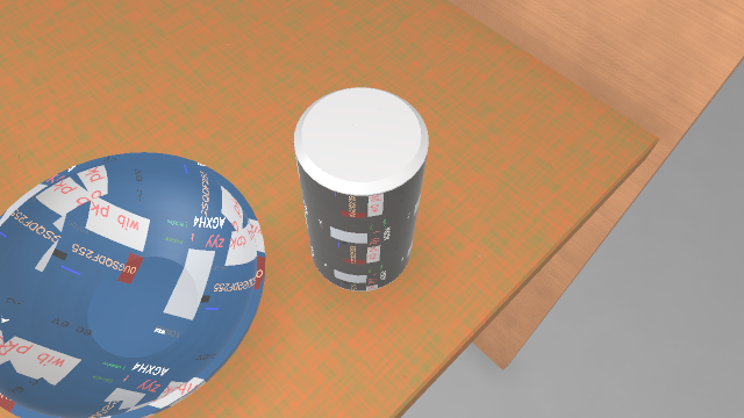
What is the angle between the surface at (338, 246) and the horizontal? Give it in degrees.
90
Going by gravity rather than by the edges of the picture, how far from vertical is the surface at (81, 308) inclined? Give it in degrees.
60
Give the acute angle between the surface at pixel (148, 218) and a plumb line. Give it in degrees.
53
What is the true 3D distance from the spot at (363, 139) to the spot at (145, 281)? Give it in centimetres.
18.2
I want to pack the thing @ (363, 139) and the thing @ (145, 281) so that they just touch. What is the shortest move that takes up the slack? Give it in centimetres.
2.6
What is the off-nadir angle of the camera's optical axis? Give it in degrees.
31
